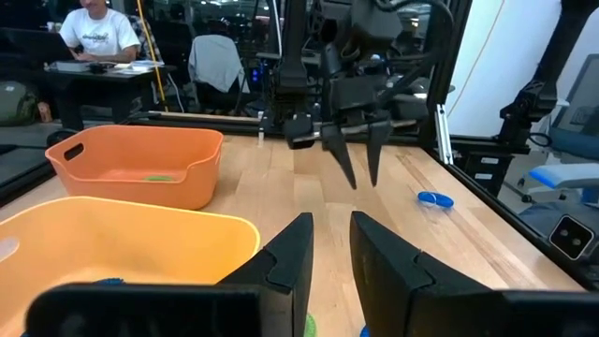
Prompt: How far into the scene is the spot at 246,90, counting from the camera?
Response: Depth: 267.6 centimeters.

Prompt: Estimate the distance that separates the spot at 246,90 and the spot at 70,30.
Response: They're about 126.1 centimeters apart.

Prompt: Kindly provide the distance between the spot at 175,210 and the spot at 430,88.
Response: Close to 67.1 centimeters.

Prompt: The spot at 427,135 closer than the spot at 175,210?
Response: No

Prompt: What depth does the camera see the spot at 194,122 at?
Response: I'd say 78.6 centimeters.

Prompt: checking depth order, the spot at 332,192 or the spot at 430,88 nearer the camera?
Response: I'd say the spot at 332,192.

